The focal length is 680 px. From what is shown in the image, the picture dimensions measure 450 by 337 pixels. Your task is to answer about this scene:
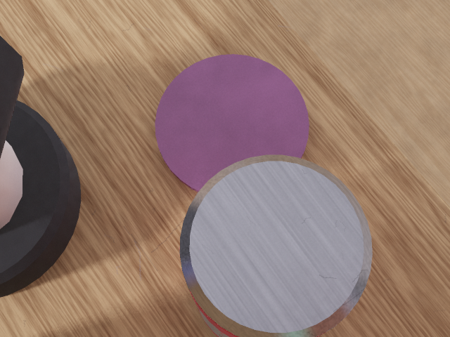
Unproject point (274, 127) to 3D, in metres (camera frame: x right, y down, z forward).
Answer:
(0.028, -0.023, 0.384)

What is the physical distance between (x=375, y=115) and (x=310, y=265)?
1.117m

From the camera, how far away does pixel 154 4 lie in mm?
413

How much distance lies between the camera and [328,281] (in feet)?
0.827

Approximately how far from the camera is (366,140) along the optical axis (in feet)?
1.263

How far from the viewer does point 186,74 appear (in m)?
0.394

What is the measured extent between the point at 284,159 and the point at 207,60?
146mm

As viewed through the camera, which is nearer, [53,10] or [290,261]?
[290,261]

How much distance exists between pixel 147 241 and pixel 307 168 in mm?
134

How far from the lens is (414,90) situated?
1346 millimetres

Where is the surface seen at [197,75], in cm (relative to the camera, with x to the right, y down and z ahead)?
(-1.6, -5.4, 39.4)

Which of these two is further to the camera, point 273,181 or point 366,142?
point 366,142

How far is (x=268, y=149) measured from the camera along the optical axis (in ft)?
1.246

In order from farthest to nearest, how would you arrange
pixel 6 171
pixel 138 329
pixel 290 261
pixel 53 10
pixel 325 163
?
pixel 53 10, pixel 325 163, pixel 138 329, pixel 6 171, pixel 290 261

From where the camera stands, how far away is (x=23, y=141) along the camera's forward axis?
0.350 meters

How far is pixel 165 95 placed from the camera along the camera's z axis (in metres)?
0.390

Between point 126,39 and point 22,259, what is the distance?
0.486 feet

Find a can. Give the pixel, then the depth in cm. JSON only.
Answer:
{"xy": [275, 249], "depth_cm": 25.6}
